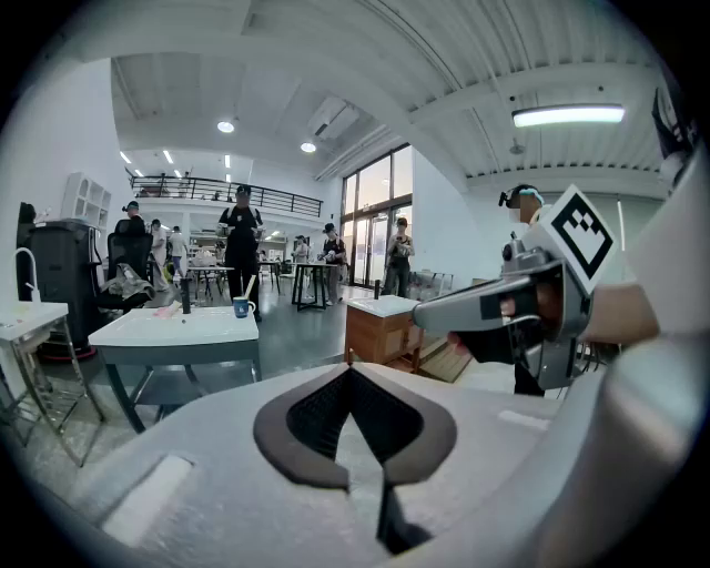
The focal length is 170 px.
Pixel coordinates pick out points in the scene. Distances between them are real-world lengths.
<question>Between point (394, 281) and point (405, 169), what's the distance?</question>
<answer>11.8 ft</answer>
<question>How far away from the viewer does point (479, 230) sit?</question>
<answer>8.6 ft</answer>
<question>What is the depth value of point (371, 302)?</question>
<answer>4.5 ft</answer>
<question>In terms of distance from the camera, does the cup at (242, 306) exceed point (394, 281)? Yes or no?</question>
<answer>no</answer>
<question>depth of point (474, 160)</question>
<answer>6.6 ft</answer>
